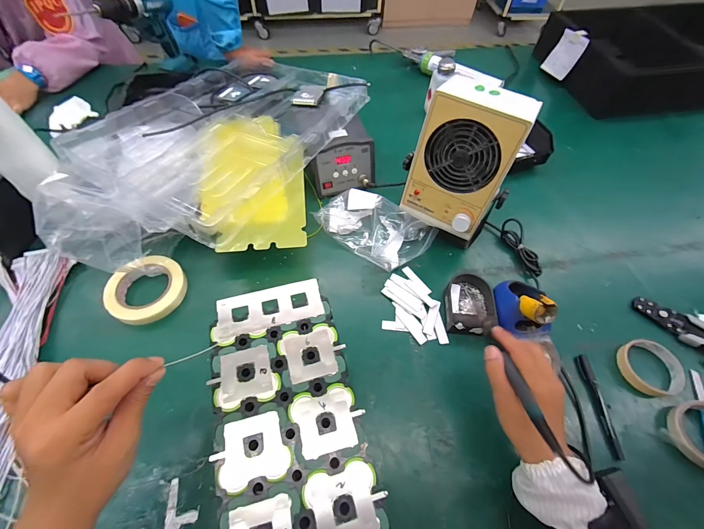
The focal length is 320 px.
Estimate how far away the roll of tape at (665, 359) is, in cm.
49.0
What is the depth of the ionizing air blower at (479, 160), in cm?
53.7
